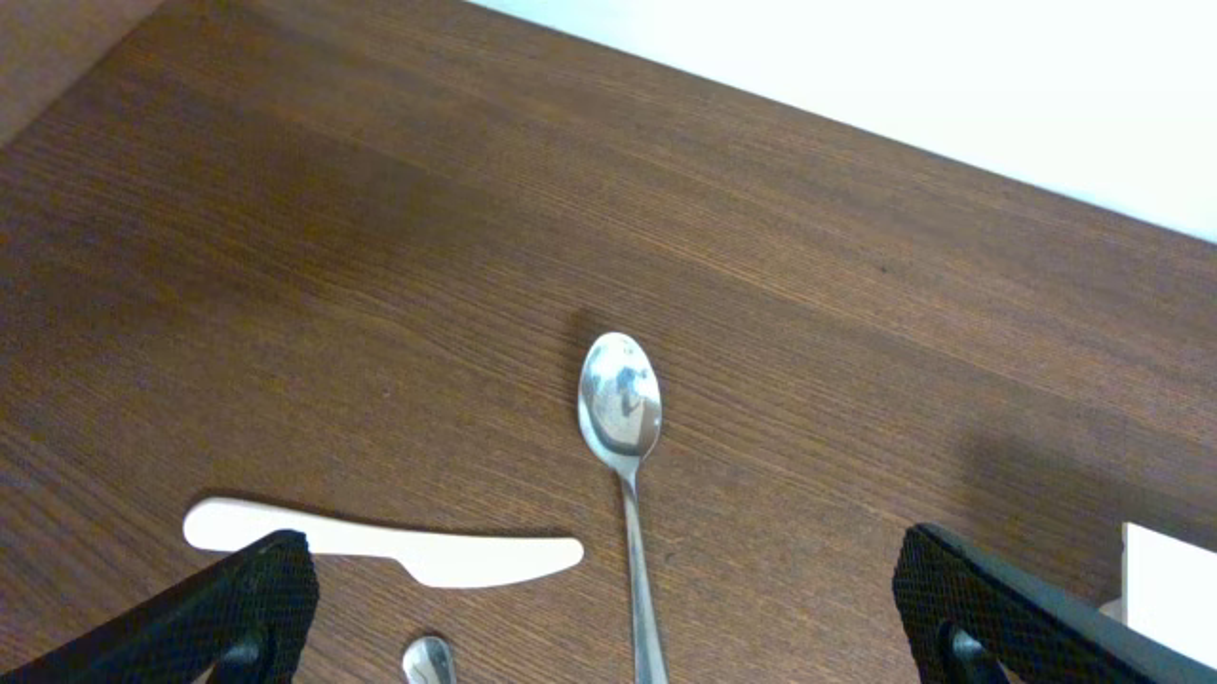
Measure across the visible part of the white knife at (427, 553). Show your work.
Real span ≈ 17.3 cm
Endpoints: (183, 525), (565, 569)
Span in pixels = √((565 - 183)² + (569 - 525)²) = 385 px
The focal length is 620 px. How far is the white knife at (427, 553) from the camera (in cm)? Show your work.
Depth = focal length · real span / span in pixels = 620 · 17.3 / 385 = 27.9 cm
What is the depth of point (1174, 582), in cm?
23.6
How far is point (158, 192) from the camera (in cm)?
35.8
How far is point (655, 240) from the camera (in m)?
0.360
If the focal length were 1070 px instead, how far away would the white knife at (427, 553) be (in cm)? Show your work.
Depth = focal length · real span / span in pixels = 1070 · 17.3 / 385 = 48.1 cm
